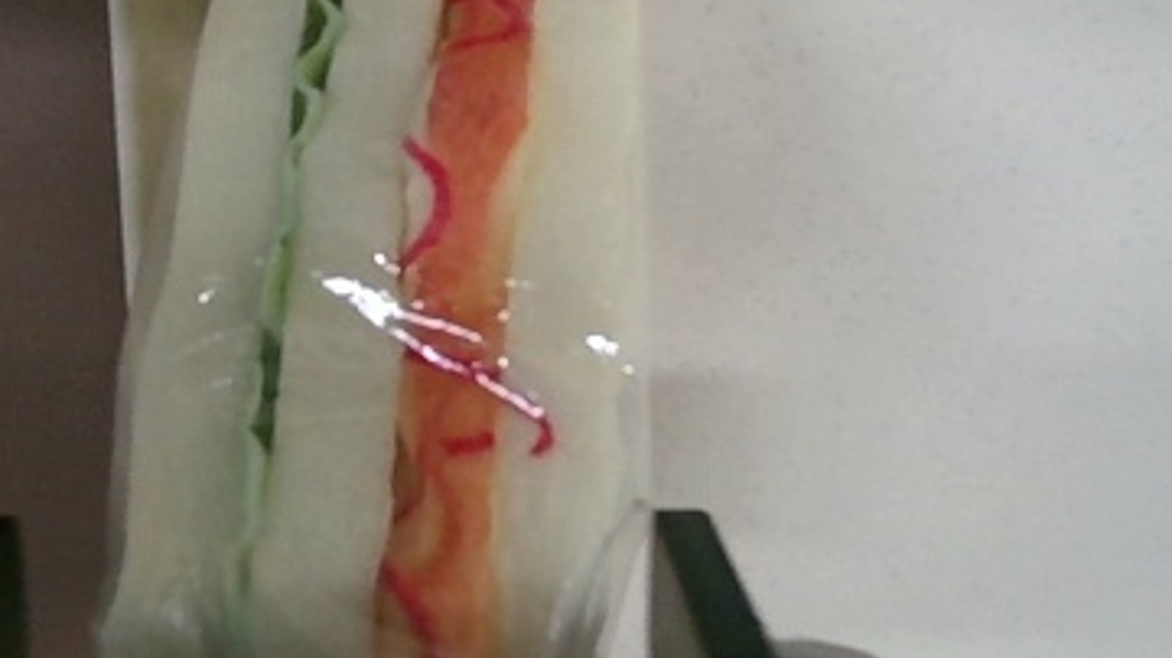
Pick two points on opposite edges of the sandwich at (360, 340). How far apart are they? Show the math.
Physical size ~ 5.6 cm
Edge pixels: (134, 331), (641, 352)
Apparent size = sqrt((641 - 134)**2 + (352 - 331)**2) = 507 px
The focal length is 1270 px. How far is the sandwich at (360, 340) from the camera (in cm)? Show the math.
Distance = focal length * physical size / apparent size = 1270 * 5.6 / 507 = 14.0 cm
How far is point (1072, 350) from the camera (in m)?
0.197
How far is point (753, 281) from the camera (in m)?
0.197
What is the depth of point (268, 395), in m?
0.133
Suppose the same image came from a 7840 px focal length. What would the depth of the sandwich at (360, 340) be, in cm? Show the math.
Distance = focal length * physical size / apparent size = 7840 * 5.6 / 507 = 86.6 cm
